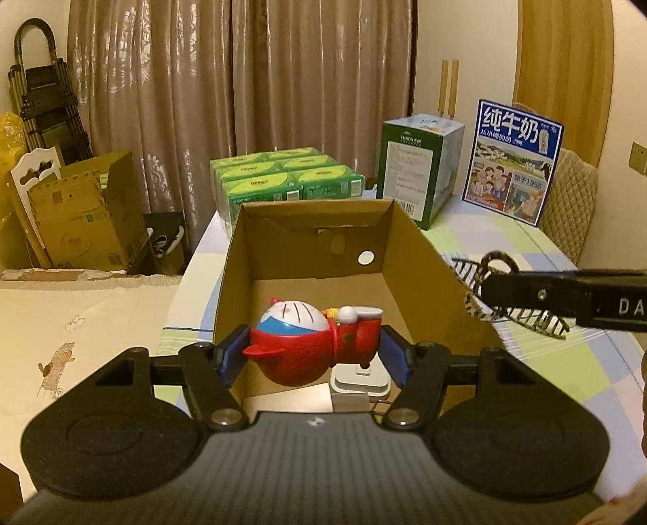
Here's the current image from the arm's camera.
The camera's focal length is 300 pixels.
How far away from the viewer does the surface at (x=351, y=108) sit?
A. 1.35 meters
B. 0.76 meters
Answer: A
How far away from the viewer does the surface at (x=212, y=110) sit?
A. 1.35 meters
B. 6.51 meters
C. 2.97 meters
D. 0.62 meters
Answer: A
How far away from the viewer does the surface at (x=286, y=121) sit?
A. 0.95 meters
B. 1.41 meters
C. 3.08 meters
D. 2.08 meters
Answer: B
How far away from the viewer does the surface at (x=499, y=71) sit?
A. 0.14 meters
B. 0.06 meters
C. 0.30 meters
D. 0.64 meters
Answer: D
How far away from the viewer does the surface at (x=387, y=90) sit?
A. 0.84 meters
B. 2.20 meters
C. 3.55 meters
D. 1.36 meters
Answer: D
How far away from the viewer does the surface at (x=264, y=365) sit?
A. 0.07 meters
B. 0.13 meters
Answer: B
How long would a straight line from the surface at (x=264, y=365) to the surface at (x=351, y=108) be?
A. 3.12 meters
B. 1.46 meters
Answer: B
